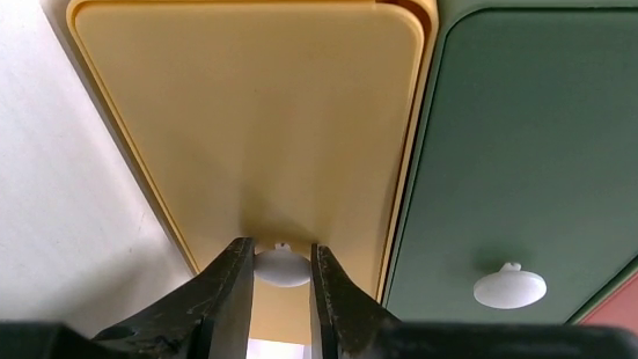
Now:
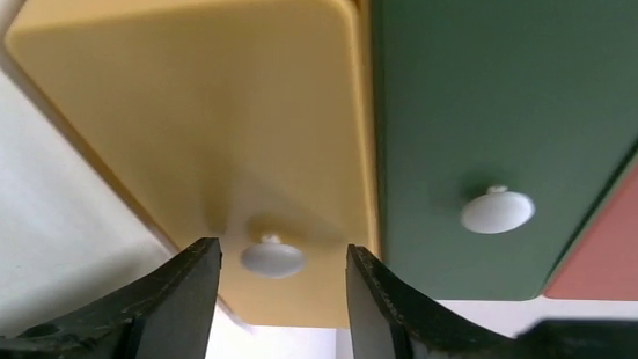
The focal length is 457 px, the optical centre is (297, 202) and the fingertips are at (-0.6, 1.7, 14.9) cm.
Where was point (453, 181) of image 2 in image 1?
[469, 253]
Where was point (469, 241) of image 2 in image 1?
[478, 313]
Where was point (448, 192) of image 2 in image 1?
[464, 263]
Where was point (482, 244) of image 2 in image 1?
[490, 317]
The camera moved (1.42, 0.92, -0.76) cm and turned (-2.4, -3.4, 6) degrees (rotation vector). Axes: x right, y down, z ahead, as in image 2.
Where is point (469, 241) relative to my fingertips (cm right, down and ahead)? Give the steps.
Match in image 1: (478, 313)
Lens distortion: small
Corrected for the turn = (478, 313) rotated by (2.4, 3.4, -6) degrees = (518, 274)
Disparity in x = 518 - 469 = 49 px
Pixels from centre = 518 - 297 = 221 px
Depth = (focal length * move right - pixels from centre * move ahead) / disparity = (457 * 1.42 - 221 * (-0.76)) / 49 = (648.94 - (-167.96)) / 49 = 816.9 / 49 = 16.7 cm
Right of the camera = (x - centre x) * depth / focal length = (469 - 297) * 16.7 / 457 = 6.3 cm
Down from the camera = (y - centre y) * depth / focal length = (241 - 202) * 16.7 / 457 = 1.4 cm
Offset = (right, down, depth) - fingertips = (6.3, 1.4, 16.7) - (-0.6, 1.7, 14.9) = (6.9, -0.3, 1.8) cm
Between the fingers? no
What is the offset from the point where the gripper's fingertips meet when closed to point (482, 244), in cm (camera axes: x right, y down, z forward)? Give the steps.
Match in image 1: (490, 317)
Lens distortion: small
Corrected for the turn = (490, 317) rotated by (2.4, 3.4, -6) degrees = (531, 277)
Disparity in x = 531 - 482 = 49 px
Pixels from centre = 531 - 297 = 234 px
Depth = (focal length * move right - pixels from centre * move ahead) / disparity = (457 * 1.42 - 234 * (-0.76)) / 49 = (648.94 - (-177.84)) / 49 = 826.78 / 49 = 16.9 cm
Right of the camera = (x - centre x) * depth / focal length = (482 - 297) * 16.9 / 457 = 6.8 cm
Down from the camera = (y - centre y) * depth / focal length = (244 - 202) * 16.9 / 457 = 1.6 cm
Offset = (right, down, depth) - fingertips = (6.8, 1.6, 16.9) - (-0.6, 1.7, 14.9) = (7.4, -0.1, 2.0) cm
Between the fingers? no
